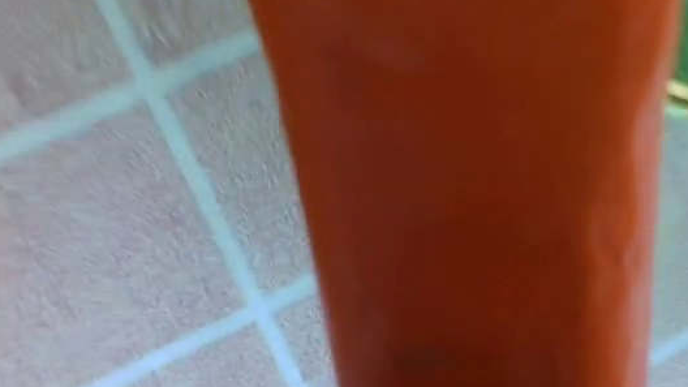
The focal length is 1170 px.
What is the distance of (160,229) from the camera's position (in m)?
0.178

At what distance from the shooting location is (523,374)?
0.086m

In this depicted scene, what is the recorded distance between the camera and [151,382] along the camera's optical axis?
18.0 centimetres

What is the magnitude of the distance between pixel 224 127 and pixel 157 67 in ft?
0.042

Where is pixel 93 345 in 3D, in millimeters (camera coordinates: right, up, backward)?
(-37, -22, -178)

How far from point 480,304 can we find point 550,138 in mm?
14

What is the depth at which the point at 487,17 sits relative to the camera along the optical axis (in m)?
0.073

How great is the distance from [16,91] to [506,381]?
0.353 ft

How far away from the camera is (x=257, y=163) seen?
7.06 inches

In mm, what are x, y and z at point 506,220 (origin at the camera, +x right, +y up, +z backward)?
(11, -2, -80)

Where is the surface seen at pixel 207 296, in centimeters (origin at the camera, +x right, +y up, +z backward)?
(-2.0, -1.6, -18.0)

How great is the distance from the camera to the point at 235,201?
0.588ft

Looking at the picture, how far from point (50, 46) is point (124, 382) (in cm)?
5.0

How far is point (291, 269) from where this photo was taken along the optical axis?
182 mm

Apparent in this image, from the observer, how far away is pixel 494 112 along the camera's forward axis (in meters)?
0.076

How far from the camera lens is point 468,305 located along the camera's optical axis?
0.275ft
